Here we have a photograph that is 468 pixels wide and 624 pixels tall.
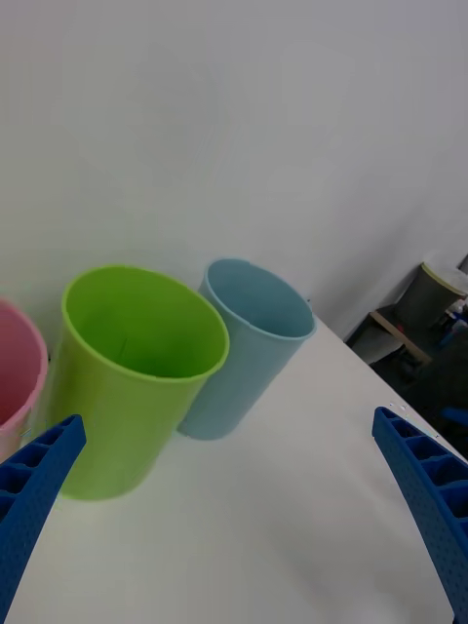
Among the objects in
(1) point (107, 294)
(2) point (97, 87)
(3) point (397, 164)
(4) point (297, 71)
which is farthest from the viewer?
(3) point (397, 164)

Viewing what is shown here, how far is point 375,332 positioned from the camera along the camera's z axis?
174.7cm

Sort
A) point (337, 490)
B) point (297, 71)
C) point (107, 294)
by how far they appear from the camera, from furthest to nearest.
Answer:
1. point (337, 490)
2. point (297, 71)
3. point (107, 294)

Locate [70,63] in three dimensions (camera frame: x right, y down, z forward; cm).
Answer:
(-14.1, -21.8, 33.0)

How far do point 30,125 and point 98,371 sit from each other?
231 millimetres

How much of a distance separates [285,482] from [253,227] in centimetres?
41.2

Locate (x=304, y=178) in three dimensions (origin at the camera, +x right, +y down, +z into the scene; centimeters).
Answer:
(12.5, -23.4, 66.2)

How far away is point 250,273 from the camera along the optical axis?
1.849ft

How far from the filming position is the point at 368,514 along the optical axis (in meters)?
0.58

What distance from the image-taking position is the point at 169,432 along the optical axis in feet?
1.31

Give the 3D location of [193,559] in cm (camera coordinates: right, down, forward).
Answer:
(-4.4, 27.6, 42.7)

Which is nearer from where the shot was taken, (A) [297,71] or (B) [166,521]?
(B) [166,521]

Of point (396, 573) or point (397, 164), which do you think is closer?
point (396, 573)

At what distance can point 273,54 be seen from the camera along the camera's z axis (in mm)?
456

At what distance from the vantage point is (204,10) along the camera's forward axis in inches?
14.62

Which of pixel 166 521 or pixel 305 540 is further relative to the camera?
pixel 305 540

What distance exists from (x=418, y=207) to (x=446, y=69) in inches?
17.27

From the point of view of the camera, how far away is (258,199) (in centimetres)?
62.0

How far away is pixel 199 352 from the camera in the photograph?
0.44 meters

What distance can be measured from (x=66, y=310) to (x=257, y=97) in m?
0.36

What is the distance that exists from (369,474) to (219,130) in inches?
23.30

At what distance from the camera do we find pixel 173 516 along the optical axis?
45.7 centimetres

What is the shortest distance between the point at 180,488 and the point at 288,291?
305mm
